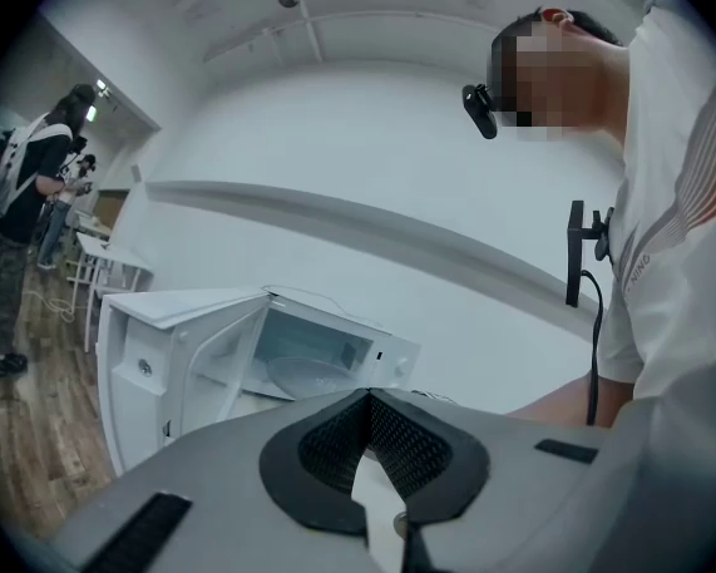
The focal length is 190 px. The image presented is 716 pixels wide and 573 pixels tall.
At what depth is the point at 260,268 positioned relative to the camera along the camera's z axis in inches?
39.06

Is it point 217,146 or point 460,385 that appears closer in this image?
point 460,385

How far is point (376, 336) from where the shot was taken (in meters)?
0.496

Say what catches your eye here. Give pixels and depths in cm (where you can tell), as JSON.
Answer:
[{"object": "plate", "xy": [302, 375]}, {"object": "microwave", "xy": [378, 341], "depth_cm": 49.9}]

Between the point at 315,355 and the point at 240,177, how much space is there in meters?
1.097

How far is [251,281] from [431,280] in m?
0.949

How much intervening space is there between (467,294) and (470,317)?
0.112 meters

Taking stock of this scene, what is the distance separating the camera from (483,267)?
80.4 cm

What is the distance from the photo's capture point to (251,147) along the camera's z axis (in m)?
1.000

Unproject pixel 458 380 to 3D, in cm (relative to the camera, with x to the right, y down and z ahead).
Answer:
(45.0, 42.3, 72.8)

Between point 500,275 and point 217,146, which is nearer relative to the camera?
point 500,275

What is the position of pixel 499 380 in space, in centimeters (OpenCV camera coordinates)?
(66.1, 43.6, 69.1)

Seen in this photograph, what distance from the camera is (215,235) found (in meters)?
1.113

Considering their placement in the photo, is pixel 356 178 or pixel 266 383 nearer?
pixel 266 383

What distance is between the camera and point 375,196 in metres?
0.780

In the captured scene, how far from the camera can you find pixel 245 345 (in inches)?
13.29

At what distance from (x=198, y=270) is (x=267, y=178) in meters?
0.776

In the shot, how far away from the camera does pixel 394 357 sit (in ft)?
1.626
